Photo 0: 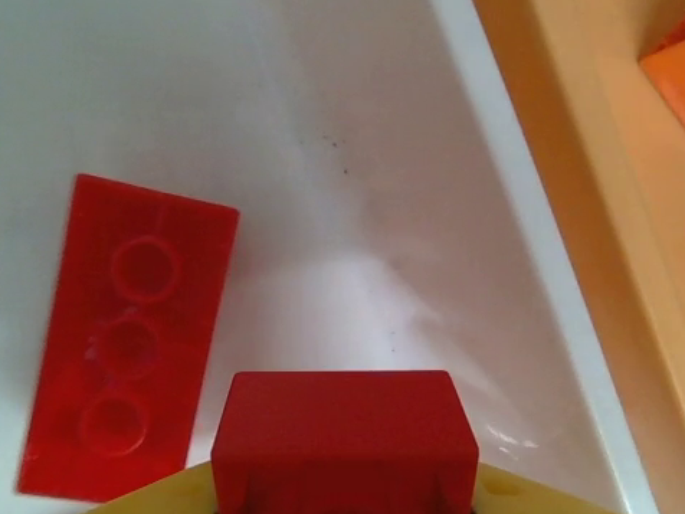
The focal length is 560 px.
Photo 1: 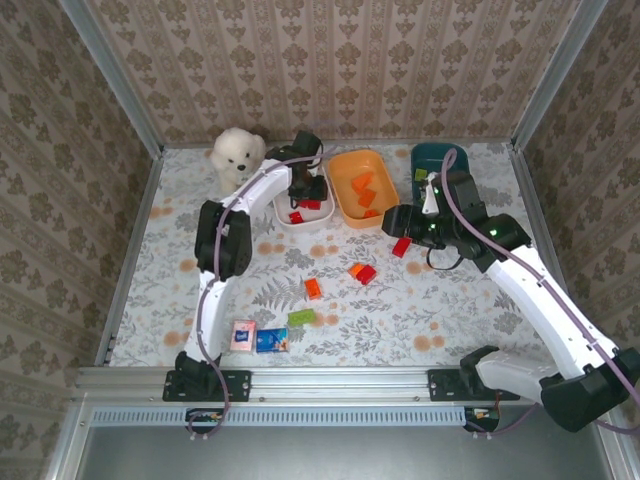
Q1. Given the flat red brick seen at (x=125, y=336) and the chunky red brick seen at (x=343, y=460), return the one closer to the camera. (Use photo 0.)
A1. The chunky red brick.

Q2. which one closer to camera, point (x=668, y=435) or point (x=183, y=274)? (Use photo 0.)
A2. Point (x=668, y=435).

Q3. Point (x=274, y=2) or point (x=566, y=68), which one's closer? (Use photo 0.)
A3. Point (x=566, y=68).

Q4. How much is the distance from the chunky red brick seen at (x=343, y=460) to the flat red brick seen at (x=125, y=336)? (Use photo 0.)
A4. 6.0 centimeters.

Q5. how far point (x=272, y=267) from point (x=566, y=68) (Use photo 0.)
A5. 7.9 centimeters.

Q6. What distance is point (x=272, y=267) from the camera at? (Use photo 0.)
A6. 13.5 centimeters.

